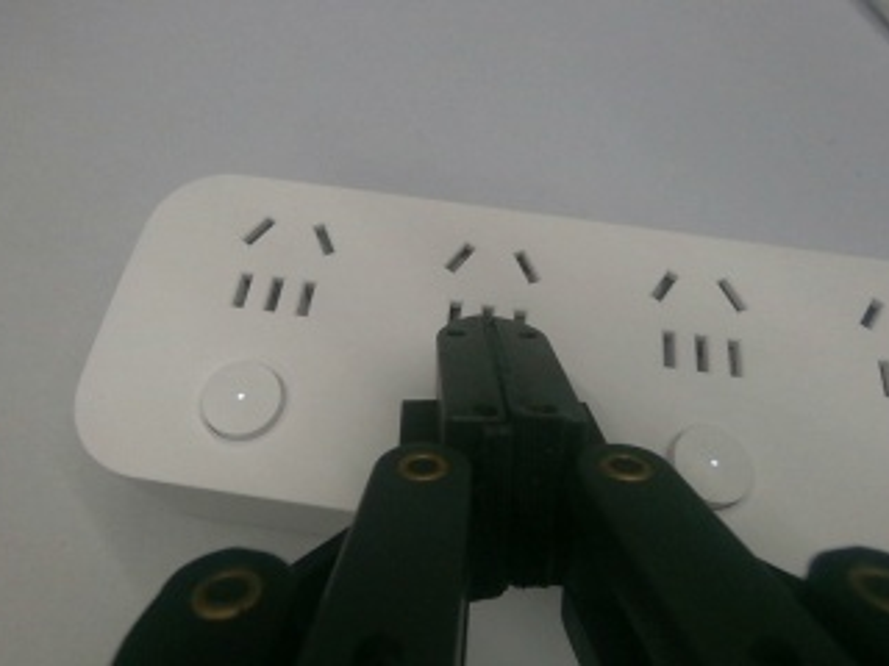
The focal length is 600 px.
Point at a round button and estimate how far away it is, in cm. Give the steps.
Location: (240, 403)
Endpoints: (201, 400), (281, 400)
Size in pixels = 281 - 201 = 80 px
Real size ≈ 1.4 cm
Depth = focal length · real size / size in pixels = 600 · 1.4 / 80 = 10.5 cm
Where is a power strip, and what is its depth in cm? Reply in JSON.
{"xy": [798, 367], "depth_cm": 11.7}
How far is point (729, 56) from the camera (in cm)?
20.4
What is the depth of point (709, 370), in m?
0.116
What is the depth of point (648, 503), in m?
0.066
